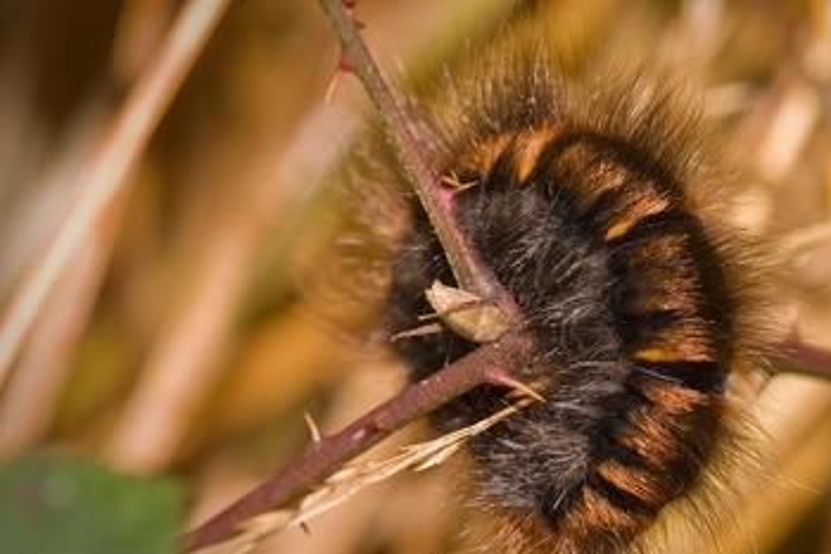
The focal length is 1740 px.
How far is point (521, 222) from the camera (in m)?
0.149
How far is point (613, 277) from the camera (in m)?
0.145
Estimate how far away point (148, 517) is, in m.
0.130
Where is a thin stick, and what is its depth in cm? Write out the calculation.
Pixel: (362, 436)
Endpoints: (184, 548), (528, 336)
Size in pixels = √((528 - 184)² + (548 - 336)²) = 404 px
True size ≈ 3.1 cm
Distance = focal length × true size / size in pixels = 1740 × 3.1 / 404 = 13.4 cm
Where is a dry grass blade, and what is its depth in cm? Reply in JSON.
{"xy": [333, 495], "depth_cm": 14.8}
